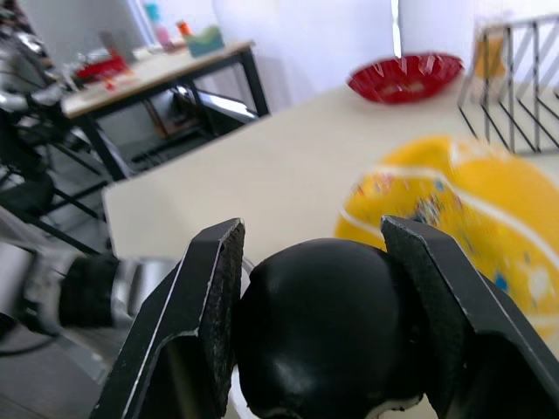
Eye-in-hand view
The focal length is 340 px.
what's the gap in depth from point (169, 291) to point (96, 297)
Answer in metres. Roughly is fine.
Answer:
0.21 metres.
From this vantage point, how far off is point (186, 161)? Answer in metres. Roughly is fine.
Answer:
0.78 metres.
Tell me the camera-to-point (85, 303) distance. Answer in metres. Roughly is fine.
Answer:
0.28 metres.
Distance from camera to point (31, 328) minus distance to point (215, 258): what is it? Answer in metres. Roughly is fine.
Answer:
0.21 metres.
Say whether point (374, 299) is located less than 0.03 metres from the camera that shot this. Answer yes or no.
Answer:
No.
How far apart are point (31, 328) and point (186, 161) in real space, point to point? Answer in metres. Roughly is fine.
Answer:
0.54 metres.
